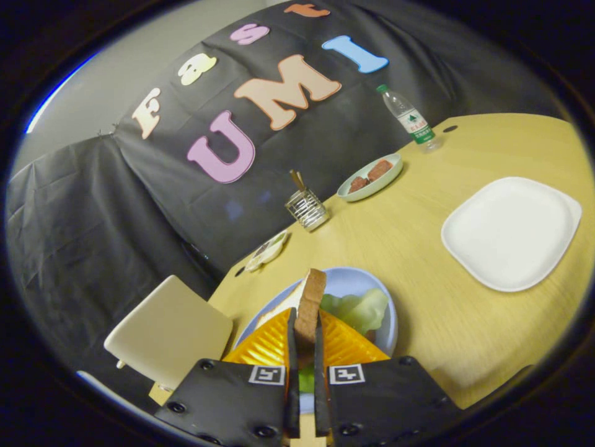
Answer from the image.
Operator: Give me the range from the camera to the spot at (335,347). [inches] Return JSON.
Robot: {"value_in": 3.4}
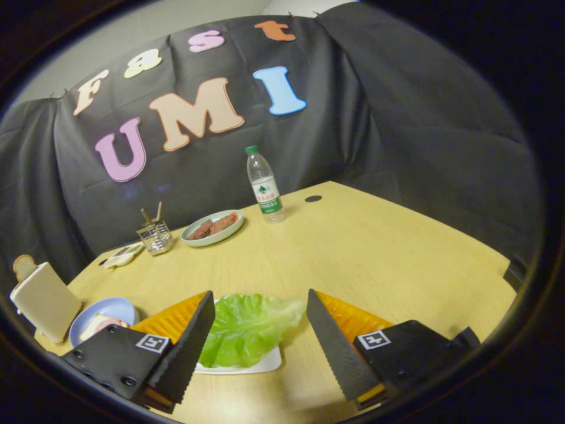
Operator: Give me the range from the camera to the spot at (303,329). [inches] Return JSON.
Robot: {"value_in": 7.1}
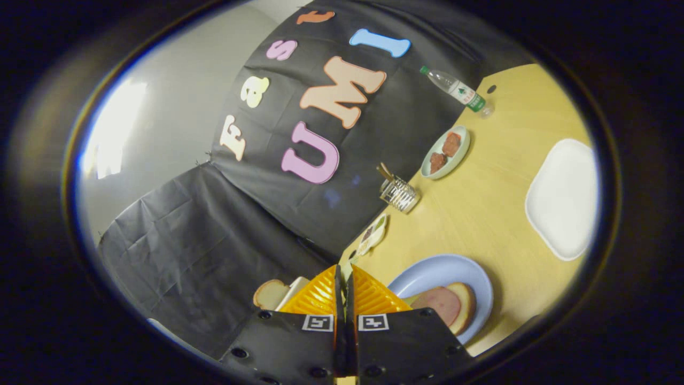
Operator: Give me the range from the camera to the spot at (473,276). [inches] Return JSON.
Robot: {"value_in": 5.6}
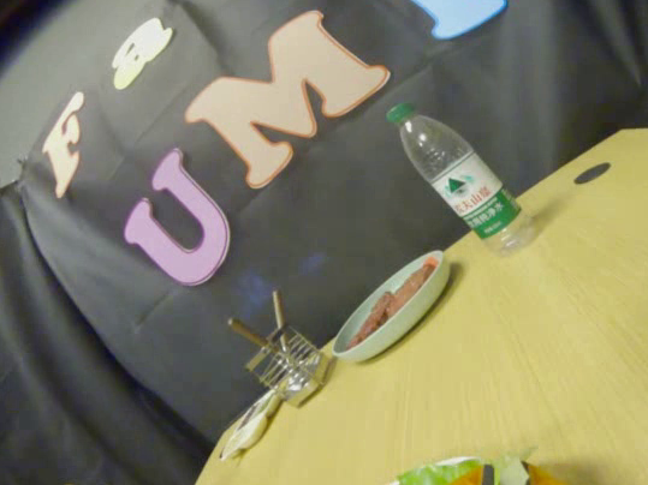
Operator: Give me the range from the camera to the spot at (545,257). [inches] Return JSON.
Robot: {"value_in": 13.2}
